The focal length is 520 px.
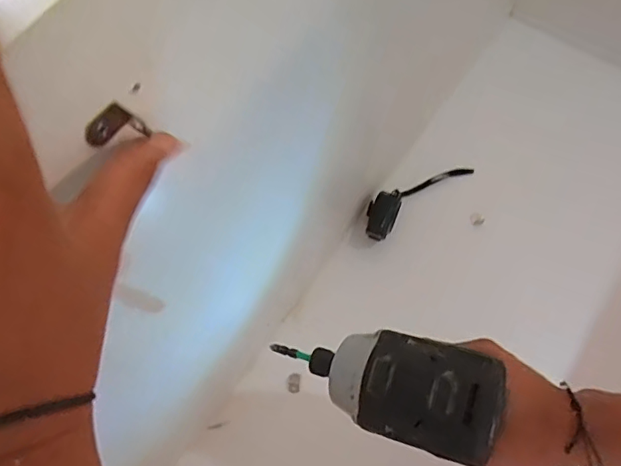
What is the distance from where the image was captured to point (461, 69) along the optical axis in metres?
0.833

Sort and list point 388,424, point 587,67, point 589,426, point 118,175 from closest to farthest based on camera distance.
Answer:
point 118,175 → point 388,424 → point 589,426 → point 587,67

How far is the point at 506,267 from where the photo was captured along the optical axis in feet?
3.431

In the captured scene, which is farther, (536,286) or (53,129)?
(536,286)

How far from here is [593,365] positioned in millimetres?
1068

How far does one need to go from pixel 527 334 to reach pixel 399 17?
27.65 inches

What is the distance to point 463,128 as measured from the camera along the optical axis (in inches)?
35.33

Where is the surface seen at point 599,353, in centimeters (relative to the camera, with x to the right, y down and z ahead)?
(58.9, 24.5, 105.5)

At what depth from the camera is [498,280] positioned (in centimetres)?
106.2

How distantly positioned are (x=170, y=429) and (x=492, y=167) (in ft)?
2.220

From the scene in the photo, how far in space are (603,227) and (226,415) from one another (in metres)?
0.748

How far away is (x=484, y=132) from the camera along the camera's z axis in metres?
0.892

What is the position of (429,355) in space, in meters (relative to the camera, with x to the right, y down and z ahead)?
(0.069, 0.070, 0.299)

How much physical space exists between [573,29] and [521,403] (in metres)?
0.690

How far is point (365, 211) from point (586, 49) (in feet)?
1.483

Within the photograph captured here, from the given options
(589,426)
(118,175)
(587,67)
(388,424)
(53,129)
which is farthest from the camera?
(587,67)

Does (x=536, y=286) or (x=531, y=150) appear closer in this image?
(x=531, y=150)

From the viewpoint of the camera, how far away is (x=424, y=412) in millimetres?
280

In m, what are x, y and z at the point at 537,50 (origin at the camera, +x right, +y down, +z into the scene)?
(0.356, -0.286, 0.812)

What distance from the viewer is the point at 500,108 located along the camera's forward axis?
2.833 ft

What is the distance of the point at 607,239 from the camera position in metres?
0.958

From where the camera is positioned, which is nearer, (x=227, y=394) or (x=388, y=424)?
(x=388, y=424)

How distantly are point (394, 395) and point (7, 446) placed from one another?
0.196 metres
